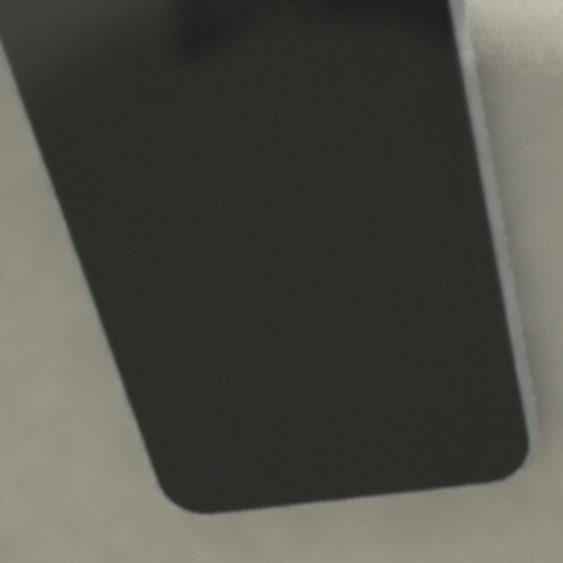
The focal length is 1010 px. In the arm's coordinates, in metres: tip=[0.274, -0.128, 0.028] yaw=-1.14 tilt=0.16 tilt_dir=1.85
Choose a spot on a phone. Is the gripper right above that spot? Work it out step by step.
Phone: at (283, 241)
Where the gripper would land: (360, 160)
Offset right in the image ≈ -0.012 m
Offset up in the image ≈ -0.016 m
Image right, in the arm's axes = (cos(yaw), sin(yaw)) = (cos(-1.14), sin(-1.14)) = (0.418, -0.909)
Image up, in the arm's axes = (-sin(yaw), cos(yaw)) = (0.909, 0.418)
Move = offset right · image right + offset up · image up = -0.012 · (0.418, -0.909) + (-0.016) · (0.909, 0.418) = (-0.020, 0.004) m
Goal = tip + move = (0.274, -0.128) + (-0.020, 0.004) = (0.254, -0.124) m
Distance to move = √((-0.020)² + 0.004²) = 0.02040 m
Lined up (within 0.02 m)? 0.02040 ≥ 0.02, so no
